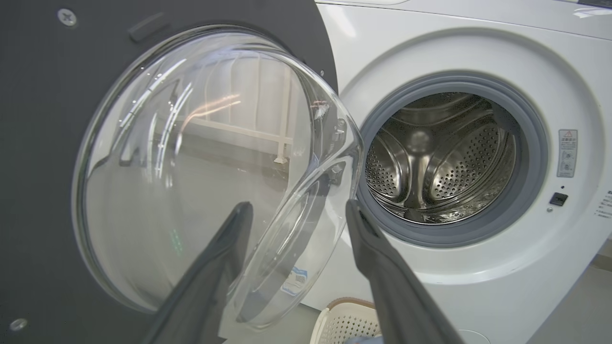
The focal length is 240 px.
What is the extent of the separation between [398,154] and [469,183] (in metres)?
0.20

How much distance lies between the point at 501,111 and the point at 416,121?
27.0 cm

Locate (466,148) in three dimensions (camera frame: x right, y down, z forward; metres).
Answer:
(0.442, -0.054, 0.639)

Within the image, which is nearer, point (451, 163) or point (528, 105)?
point (528, 105)

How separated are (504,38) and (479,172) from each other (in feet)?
1.32

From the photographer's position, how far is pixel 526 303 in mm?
418

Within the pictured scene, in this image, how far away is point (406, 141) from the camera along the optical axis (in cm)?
67.5

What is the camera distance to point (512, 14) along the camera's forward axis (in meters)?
0.31

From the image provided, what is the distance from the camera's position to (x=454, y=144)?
64.6 centimetres

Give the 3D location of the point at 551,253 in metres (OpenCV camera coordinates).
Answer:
(0.420, 0.146, 0.383)

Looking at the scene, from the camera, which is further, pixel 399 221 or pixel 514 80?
pixel 399 221

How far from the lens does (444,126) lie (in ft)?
2.08

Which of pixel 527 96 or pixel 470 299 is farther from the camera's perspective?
pixel 470 299

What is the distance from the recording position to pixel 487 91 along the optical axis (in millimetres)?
353

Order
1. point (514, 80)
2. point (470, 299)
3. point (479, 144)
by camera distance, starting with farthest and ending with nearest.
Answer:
1. point (479, 144)
2. point (470, 299)
3. point (514, 80)

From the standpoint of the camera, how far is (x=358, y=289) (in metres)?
0.53

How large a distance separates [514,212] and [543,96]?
0.636 ft

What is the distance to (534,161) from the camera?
1.200 ft

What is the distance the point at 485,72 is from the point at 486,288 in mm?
392

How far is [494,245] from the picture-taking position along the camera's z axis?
1.395ft

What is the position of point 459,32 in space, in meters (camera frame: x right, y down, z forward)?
(0.228, -0.203, 0.338)

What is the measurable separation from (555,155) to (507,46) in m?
0.19

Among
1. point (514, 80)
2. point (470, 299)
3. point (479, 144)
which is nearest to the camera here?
point (514, 80)
